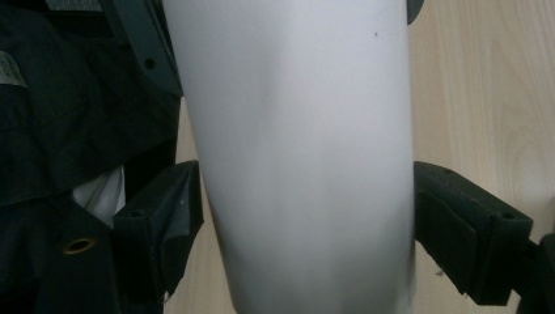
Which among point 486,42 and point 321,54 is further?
point 486,42

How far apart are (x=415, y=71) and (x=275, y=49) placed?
192mm

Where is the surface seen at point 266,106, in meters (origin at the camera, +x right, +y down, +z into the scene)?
(-0.002, -0.011, 0.064)

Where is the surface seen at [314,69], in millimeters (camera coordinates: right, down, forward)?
(8, -19, 61)

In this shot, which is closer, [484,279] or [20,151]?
[484,279]

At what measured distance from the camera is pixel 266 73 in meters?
0.063

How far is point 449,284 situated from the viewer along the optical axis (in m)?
0.192

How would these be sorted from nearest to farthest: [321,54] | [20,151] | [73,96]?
[321,54], [20,151], [73,96]

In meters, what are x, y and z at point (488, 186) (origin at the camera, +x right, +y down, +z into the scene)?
(0.157, 0.022, 0.209)

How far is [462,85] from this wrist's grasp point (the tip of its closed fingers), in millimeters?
186

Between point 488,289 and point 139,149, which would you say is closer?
point 488,289

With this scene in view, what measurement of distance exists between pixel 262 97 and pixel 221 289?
14.1 centimetres

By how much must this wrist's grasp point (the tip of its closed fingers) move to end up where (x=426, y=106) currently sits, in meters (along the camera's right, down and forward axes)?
(0.103, -0.044, 0.100)

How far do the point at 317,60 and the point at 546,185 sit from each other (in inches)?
10.17

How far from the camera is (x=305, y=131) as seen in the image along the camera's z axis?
0.062 meters

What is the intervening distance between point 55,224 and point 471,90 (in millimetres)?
334

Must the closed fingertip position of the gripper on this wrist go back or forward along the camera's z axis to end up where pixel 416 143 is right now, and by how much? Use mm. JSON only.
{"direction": "forward", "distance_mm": 93}

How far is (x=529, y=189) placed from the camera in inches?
8.48

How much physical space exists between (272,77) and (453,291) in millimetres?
207

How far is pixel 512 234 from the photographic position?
2.47 inches

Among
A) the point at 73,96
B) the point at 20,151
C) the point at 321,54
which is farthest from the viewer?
the point at 73,96

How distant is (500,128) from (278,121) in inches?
9.27

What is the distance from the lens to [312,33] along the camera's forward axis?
60 millimetres

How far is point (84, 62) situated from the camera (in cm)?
26.3

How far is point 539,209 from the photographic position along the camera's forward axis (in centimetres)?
21.4

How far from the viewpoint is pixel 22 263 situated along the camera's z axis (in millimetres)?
192

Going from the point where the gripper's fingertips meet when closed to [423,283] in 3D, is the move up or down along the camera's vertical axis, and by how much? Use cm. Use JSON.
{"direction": "down", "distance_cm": 7.8}
